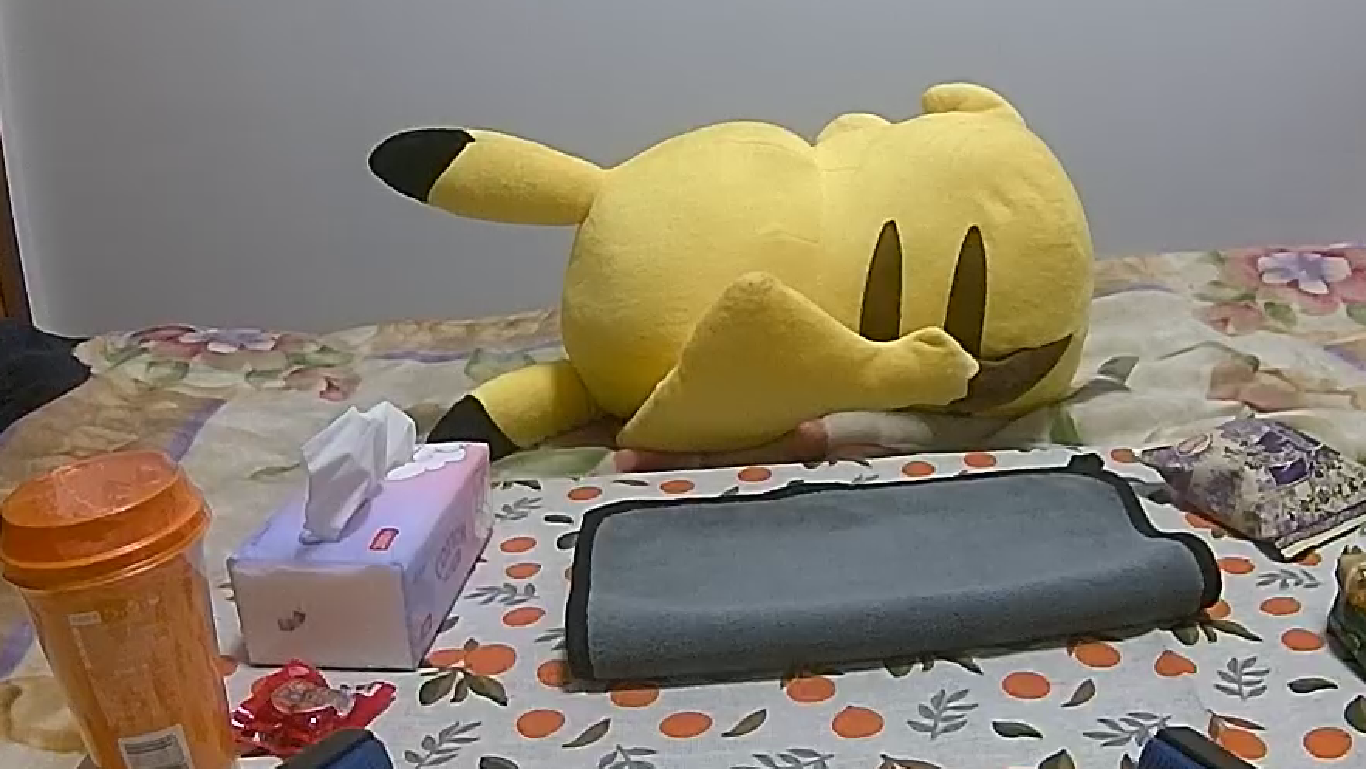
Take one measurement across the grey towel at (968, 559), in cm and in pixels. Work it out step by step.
Real span ≈ 29.7 cm
Edge pixels: (569, 603), (1191, 535)
Span in pixels = √((1191 − 569)² + (603 − 535)²) = 626 px
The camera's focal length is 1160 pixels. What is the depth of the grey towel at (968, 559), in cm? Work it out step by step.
Distance = focal length × real span ÷ span in pixels = 1160 × 29.7 ÷ 626 = 55.0 cm
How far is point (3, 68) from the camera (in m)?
1.633
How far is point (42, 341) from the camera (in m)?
0.896
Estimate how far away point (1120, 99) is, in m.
1.811
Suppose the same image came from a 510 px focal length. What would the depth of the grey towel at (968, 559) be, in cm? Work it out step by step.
Distance = focal length × real span ÷ span in pixels = 510 × 29.7 ÷ 626 = 24.2 cm
